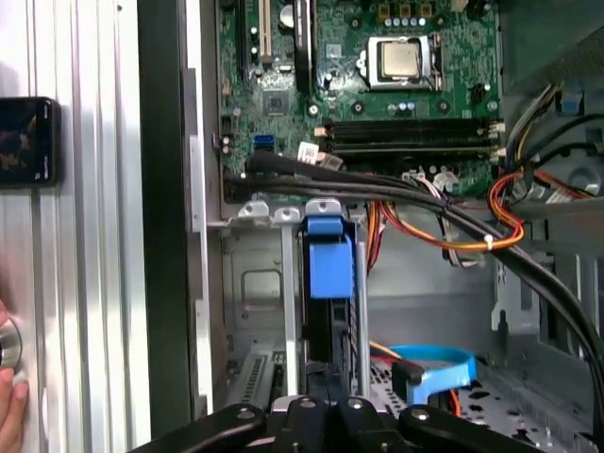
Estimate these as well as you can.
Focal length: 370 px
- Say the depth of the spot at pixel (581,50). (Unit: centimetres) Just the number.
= 25.3
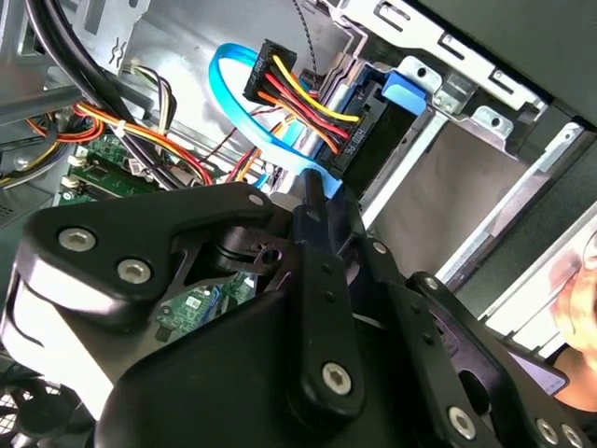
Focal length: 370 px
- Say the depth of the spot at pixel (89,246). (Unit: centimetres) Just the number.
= 7.1
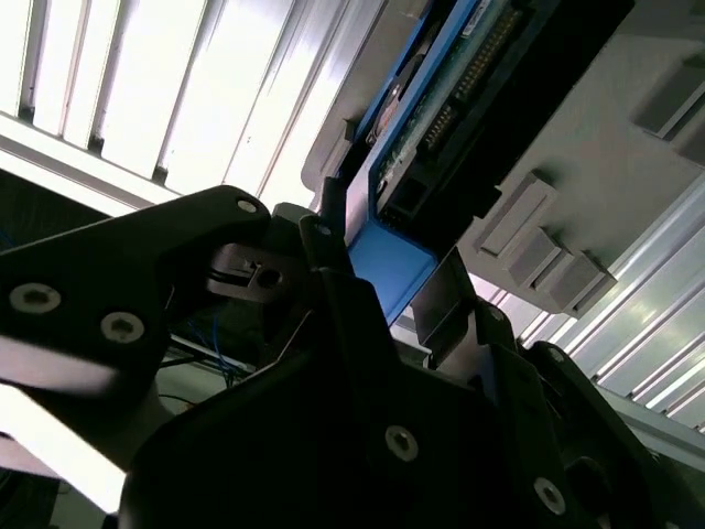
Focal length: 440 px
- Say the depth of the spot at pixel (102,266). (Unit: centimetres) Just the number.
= 7.2
